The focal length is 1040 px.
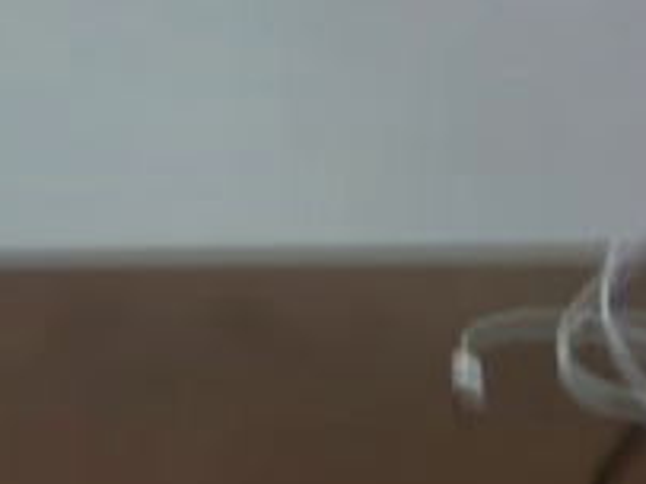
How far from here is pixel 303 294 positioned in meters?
0.604

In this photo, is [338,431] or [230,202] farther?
[230,202]

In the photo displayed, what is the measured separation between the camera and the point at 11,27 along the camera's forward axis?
1.845ft

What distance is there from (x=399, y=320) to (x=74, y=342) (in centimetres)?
17.7

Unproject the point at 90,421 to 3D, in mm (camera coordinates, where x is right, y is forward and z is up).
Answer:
(-105, 458, -81)

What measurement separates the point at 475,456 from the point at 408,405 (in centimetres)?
4.4

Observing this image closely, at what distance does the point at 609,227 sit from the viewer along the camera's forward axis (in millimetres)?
692

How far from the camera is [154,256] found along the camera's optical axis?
63.1 cm

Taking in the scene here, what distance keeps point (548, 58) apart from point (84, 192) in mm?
273

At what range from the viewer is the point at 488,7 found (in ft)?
2.038

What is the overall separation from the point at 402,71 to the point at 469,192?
88mm

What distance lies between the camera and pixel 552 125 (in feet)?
2.156

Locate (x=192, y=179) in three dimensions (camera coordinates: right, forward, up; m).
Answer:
(-0.078, 0.619, 0.037)

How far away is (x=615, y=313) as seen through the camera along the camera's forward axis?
61.2 centimetres

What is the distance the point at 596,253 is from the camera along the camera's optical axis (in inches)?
27.15

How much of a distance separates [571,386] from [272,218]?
200mm

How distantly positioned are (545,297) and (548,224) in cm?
7.0

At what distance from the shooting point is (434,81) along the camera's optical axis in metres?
0.630

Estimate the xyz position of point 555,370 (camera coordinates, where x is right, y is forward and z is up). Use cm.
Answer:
(11.0, 54.8, -6.5)
